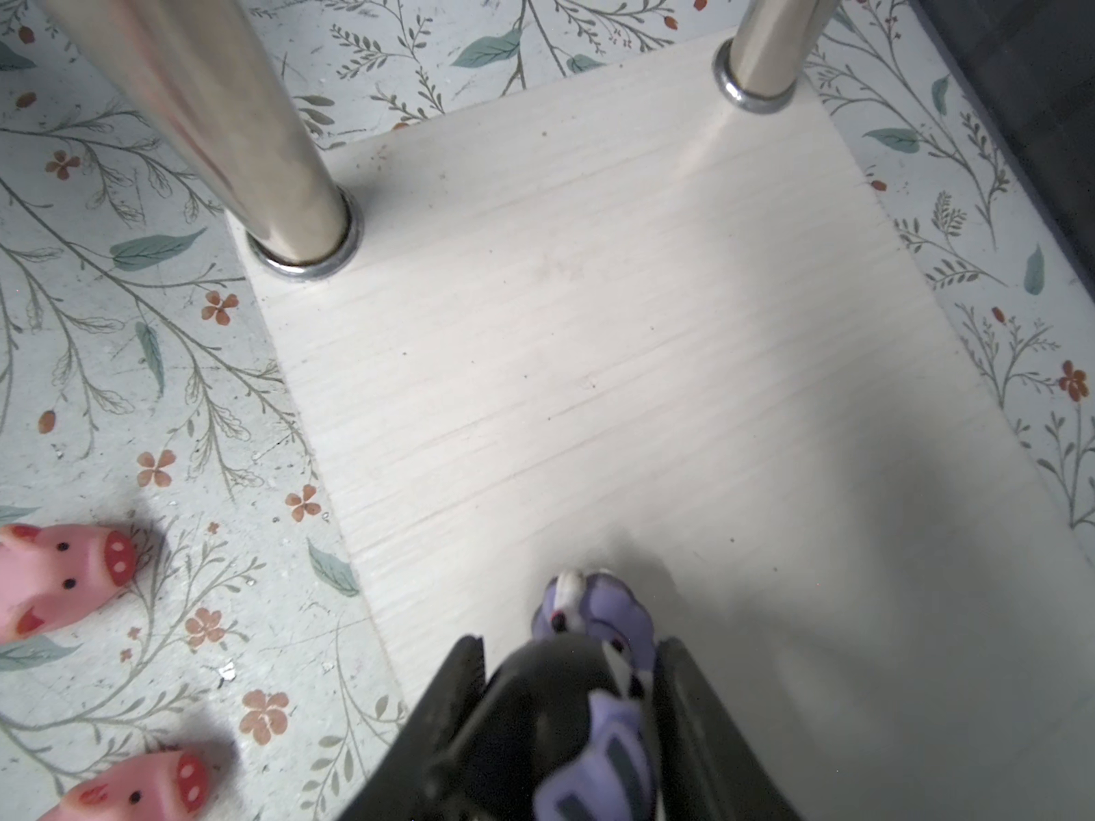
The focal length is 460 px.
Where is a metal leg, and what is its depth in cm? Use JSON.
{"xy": [178, 53], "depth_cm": 7.4}
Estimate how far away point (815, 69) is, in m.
0.255
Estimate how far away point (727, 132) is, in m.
0.159
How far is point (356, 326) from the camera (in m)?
0.129
